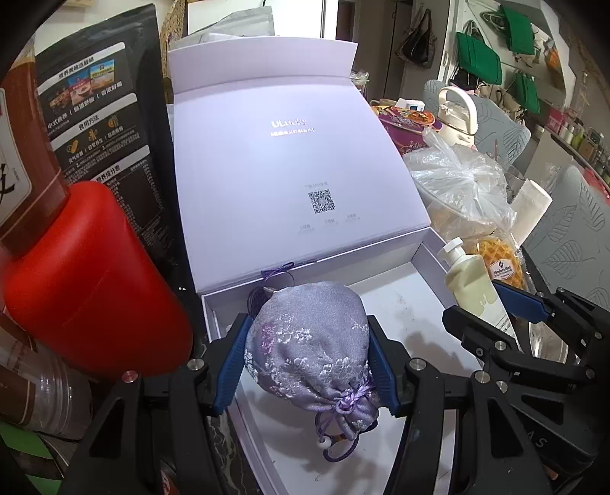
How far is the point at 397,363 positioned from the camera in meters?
0.078

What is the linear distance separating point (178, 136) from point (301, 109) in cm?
12.4

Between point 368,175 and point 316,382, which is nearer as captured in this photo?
point 316,382

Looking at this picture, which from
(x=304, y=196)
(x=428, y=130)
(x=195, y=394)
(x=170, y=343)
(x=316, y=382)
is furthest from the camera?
(x=428, y=130)

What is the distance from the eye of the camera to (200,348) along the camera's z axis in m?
0.182

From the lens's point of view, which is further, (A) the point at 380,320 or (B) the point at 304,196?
(A) the point at 380,320

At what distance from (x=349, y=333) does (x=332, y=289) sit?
0.082 feet

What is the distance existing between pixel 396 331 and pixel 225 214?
17.9cm

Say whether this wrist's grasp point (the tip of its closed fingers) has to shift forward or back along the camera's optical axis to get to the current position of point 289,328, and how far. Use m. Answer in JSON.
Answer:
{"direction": "back", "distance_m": 0.035}

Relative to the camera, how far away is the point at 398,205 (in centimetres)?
20.4

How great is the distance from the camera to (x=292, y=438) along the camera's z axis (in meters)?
0.137

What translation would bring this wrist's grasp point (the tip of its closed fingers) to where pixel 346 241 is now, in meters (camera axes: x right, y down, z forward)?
(0.034, -0.047, 0.052)

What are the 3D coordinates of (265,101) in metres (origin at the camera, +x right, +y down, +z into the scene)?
(-0.039, -0.161, 0.200)

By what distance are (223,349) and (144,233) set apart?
153 mm

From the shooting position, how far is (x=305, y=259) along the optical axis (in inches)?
6.81

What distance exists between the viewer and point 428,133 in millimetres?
250

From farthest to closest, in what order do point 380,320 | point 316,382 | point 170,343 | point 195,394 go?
point 380,320 → point 170,343 → point 316,382 → point 195,394

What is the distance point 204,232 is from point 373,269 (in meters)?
0.157

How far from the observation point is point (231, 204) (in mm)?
169

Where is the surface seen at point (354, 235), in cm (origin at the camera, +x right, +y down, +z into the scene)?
(4.1, -1.8, 18.5)

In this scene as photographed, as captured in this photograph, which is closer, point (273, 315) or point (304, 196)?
point (273, 315)

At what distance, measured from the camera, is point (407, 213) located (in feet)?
0.672

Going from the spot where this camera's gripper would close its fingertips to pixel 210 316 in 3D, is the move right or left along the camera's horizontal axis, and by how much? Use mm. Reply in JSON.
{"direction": "left", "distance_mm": 65}

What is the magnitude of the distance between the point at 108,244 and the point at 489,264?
31.9 cm

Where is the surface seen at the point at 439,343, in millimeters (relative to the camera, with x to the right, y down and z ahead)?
(131, 83, 189)

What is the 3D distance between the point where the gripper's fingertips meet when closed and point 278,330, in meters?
0.037

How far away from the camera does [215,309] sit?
16.6cm
